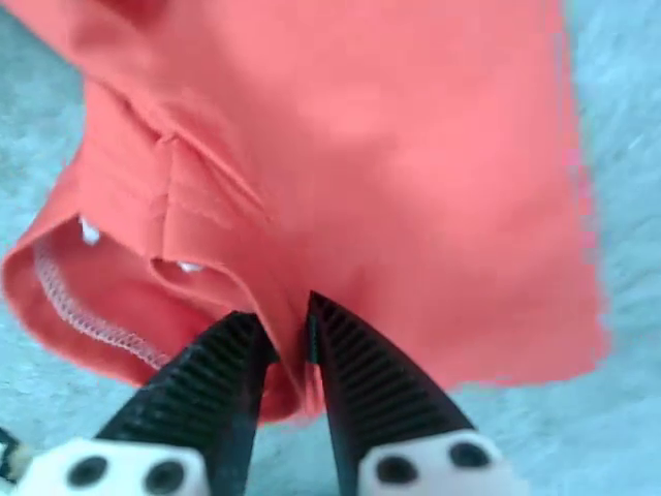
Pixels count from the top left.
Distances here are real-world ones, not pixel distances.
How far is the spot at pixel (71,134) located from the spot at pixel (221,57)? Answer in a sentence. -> The spot at pixel (71,134) and the spot at pixel (221,57) sit about 6.5 centimetres from each other.
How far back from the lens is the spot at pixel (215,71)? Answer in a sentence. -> The distance from the camera to the spot at pixel (215,71) comes out to 14.0 centimetres.
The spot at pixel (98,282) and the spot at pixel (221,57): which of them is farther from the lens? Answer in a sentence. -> Between the spot at pixel (98,282) and the spot at pixel (221,57), the one lying at greater depth is the spot at pixel (98,282).
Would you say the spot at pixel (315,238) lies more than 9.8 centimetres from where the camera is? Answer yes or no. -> Yes
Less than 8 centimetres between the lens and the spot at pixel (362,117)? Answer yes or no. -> No
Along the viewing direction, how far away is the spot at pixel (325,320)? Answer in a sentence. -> From the lens, the spot at pixel (325,320) is about 12.5 centimetres away.
